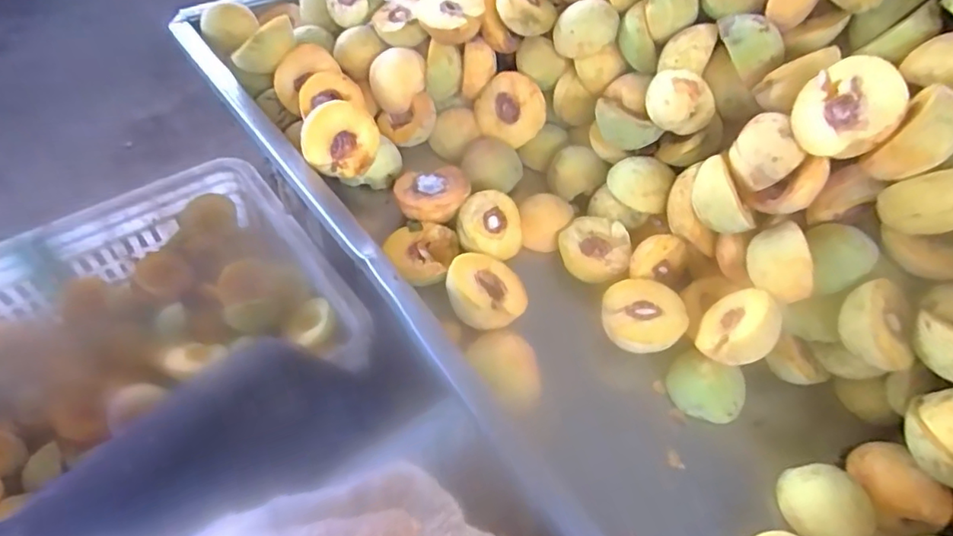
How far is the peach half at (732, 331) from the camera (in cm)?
45.7
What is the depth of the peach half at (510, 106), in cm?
61.5
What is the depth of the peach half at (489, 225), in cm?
53.8
